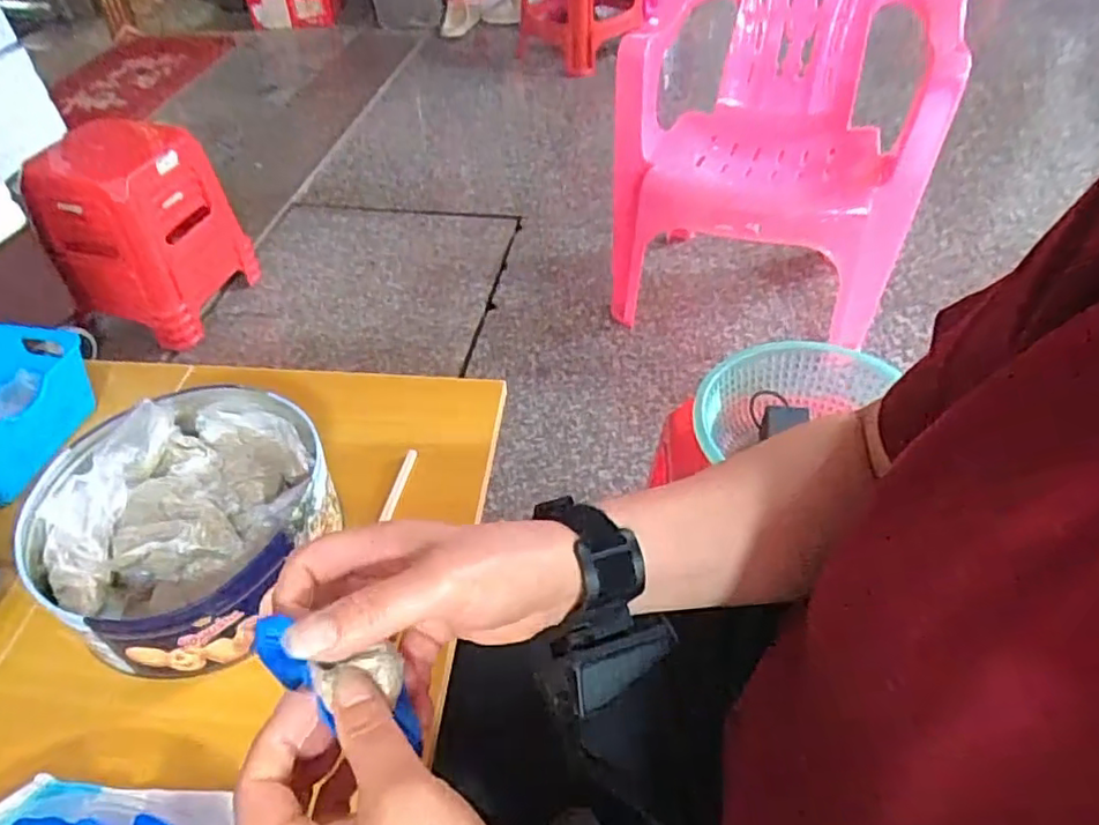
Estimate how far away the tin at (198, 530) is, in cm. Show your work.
Edges: (15, 526), (341, 526)
Actual size ≈ 22.3 cm
Size in pixels = 341 - 15 = 326 px
Focal length ≈ 710 px
Distance = focal length · actual size / size in pixels = 710 · 22.3 / 326 = 48.6 cm
